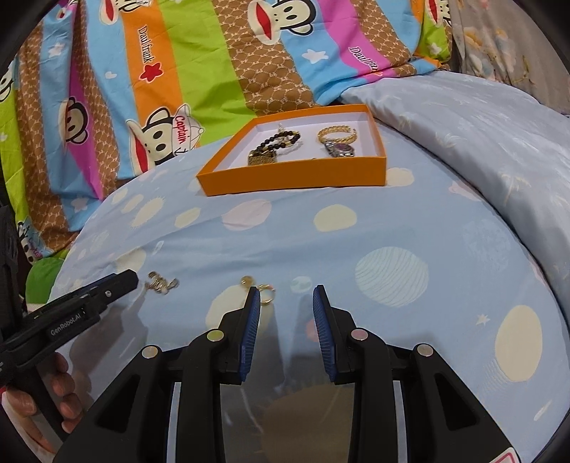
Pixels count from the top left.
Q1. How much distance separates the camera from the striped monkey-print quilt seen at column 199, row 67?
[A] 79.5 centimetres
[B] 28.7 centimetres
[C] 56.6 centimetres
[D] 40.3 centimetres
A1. [D] 40.3 centimetres

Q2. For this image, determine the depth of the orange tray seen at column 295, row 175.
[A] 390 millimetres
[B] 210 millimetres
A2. [B] 210 millimetres

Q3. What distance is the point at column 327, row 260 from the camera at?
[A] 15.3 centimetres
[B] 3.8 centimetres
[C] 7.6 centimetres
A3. [A] 15.3 centimetres

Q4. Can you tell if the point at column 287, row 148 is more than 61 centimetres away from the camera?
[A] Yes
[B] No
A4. [B] No

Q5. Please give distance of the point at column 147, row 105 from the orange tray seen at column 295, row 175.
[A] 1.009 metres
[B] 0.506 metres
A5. [B] 0.506 metres

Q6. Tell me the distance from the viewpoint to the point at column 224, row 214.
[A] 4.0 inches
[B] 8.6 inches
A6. [B] 8.6 inches

